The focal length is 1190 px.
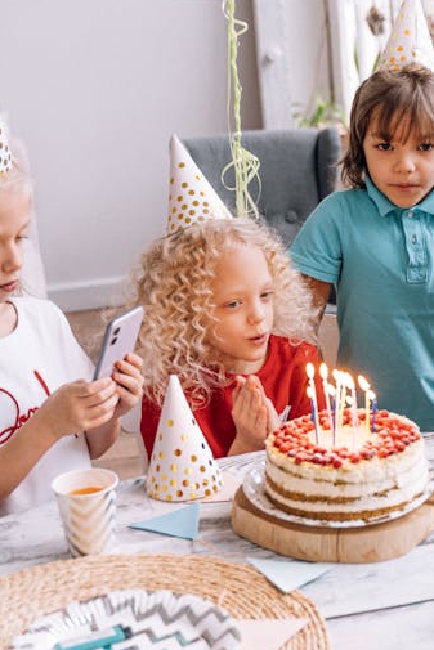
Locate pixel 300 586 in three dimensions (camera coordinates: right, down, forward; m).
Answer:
(0.09, 0.29, 1.32)

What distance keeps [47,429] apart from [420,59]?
120cm

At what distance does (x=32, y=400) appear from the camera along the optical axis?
1832 millimetres

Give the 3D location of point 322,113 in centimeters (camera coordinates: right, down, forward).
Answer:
(39, -78, 444)

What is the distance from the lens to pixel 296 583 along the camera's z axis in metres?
1.32

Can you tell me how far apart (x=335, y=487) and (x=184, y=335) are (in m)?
0.61

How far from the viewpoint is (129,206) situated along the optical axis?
4.80 meters

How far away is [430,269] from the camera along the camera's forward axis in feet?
7.80

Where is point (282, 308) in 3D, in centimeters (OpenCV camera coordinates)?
(12, -3, 210)

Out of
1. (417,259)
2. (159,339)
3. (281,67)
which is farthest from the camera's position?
(281,67)

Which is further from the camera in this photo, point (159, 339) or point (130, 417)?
point (130, 417)

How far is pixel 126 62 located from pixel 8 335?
2986mm

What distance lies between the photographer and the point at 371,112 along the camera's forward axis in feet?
7.44

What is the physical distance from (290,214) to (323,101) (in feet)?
3.95

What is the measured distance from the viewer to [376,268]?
7.83 ft

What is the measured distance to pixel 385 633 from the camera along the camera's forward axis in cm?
121

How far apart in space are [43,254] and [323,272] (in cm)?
258

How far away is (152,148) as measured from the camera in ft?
15.6

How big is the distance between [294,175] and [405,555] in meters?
2.09

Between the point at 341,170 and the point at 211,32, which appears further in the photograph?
the point at 211,32

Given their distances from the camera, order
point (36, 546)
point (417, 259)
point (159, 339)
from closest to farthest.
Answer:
point (36, 546) < point (159, 339) < point (417, 259)

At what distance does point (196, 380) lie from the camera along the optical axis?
6.40 feet

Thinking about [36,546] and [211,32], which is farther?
[211,32]
